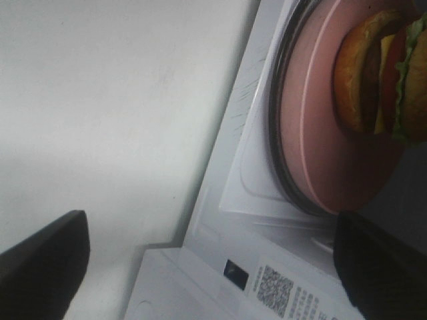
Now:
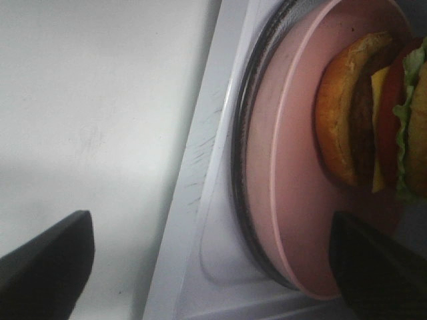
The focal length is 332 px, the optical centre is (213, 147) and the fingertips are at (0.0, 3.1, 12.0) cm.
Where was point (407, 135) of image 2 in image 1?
[404, 85]
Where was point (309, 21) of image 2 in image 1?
out of view
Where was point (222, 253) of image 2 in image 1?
[256, 174]
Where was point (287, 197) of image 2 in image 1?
[311, 143]
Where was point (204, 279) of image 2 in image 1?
[242, 187]
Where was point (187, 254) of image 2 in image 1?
[232, 163]
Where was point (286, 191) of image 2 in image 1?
[311, 138]
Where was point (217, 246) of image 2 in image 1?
[253, 167]
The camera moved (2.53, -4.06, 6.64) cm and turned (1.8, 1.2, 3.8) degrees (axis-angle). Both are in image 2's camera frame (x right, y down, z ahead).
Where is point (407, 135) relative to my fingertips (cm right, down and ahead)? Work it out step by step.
Match in image 1: (404, 85)
Lens distortion: small
With the camera's turn undone = (404, 85) rotated by (-1.8, -1.2, -3.8) degrees = (390, 84)
Parallax in y = 84 − 135 = -51 px
Pixels from centre = 84 − 147 = -63 px
Depth = (focal length × move down − pixels from centre × move ahead) / parallax = (332 × (-4.06) − (-63) × 6.64) / (-51) = (-1347.92 − (-418.32)) / (-51) = -929.6 / (-51) = 18.2 cm
Right of the camera = (x − centre x) × depth / focal length = (407 − 213) × 18.2 / 332 = 10.6 cm
Down from the camera = (y − centre y) × depth / focal length = (135 − 147) × 18.2 / 332 = -0.7 cm
From the fingertips = (right, down, depth) − fingertips = (10.6, -0.7, 18.2) − (0.0, 3.1, 12.0) = (10.6, -3.8, 6.2) cm
Is that point where the fingertips would close? no
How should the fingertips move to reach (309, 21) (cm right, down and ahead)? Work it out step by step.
Match in image 1: out of view, so can't triangulate
Estimated depth ≈ 17.6 cm
Right of the camera = (x − centre x) × depth / focal length = (309 − 213) × 17.6 / 332 = 5.1 cm
Down from the camera = (y − centre y) × depth / focal length = (21 − 147) × 17.6 / 332 = -6.7 cm
From the fingertips = (right, down, depth) − fingertips = (5.1, -6.7, 17.6) − (0.0, 3.1, 12.0) = (5.1, -9.8, 5.6) cm
Is that point where the fingertips would close? no
